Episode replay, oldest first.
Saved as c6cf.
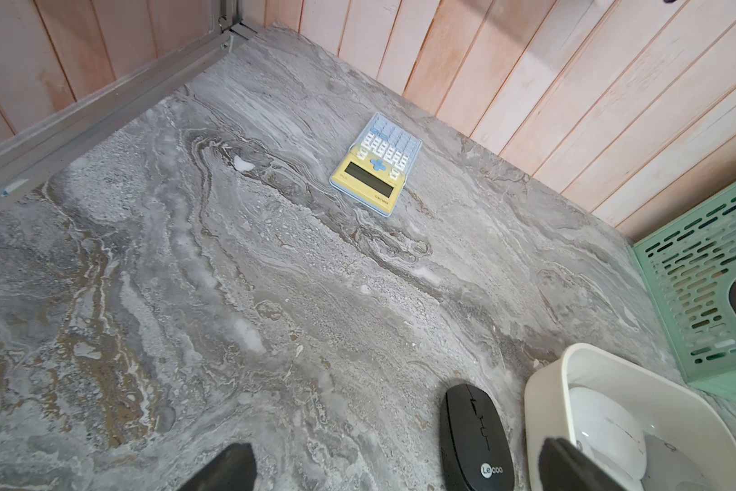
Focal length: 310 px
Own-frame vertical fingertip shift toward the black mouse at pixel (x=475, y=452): down
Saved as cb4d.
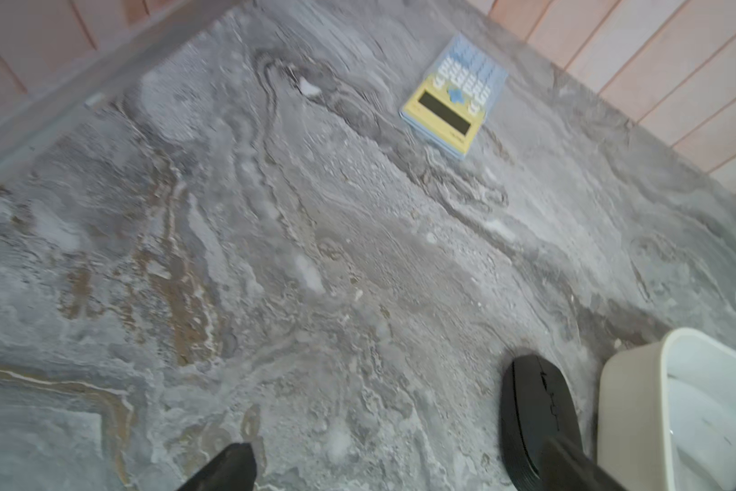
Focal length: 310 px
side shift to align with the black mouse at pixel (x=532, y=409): right by 10 cm
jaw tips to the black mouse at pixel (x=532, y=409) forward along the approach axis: 10 cm
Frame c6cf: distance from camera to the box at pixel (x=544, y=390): 29 cm
